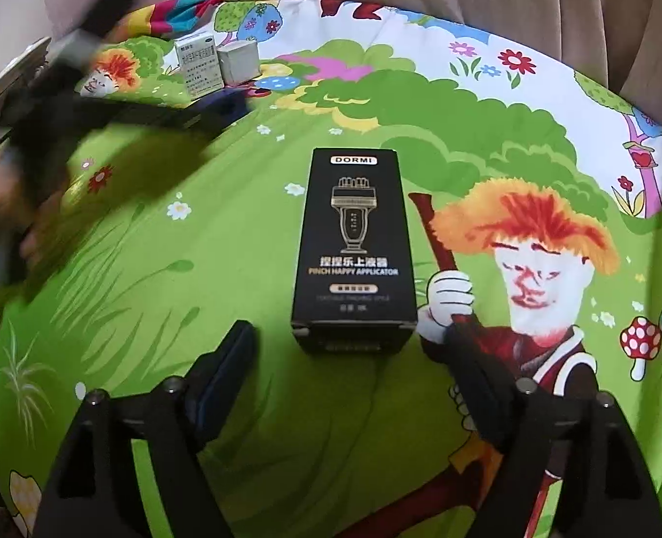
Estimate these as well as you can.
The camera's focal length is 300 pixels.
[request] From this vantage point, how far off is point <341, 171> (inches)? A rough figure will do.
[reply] 5
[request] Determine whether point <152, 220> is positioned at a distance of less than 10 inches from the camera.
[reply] Yep.
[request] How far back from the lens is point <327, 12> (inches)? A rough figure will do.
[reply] 12
